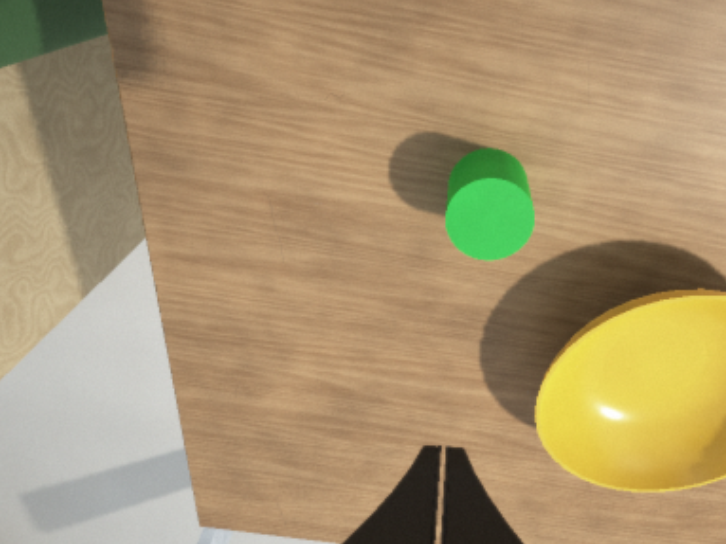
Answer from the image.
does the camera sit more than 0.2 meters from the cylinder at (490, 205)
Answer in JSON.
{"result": true}
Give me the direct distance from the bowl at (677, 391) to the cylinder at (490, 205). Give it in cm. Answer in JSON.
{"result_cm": 23}
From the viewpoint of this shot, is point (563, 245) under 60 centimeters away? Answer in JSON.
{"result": true}
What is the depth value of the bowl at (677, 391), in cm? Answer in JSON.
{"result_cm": 36}
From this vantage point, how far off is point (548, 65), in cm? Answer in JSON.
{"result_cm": 28}
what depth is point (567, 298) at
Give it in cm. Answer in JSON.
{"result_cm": 35}
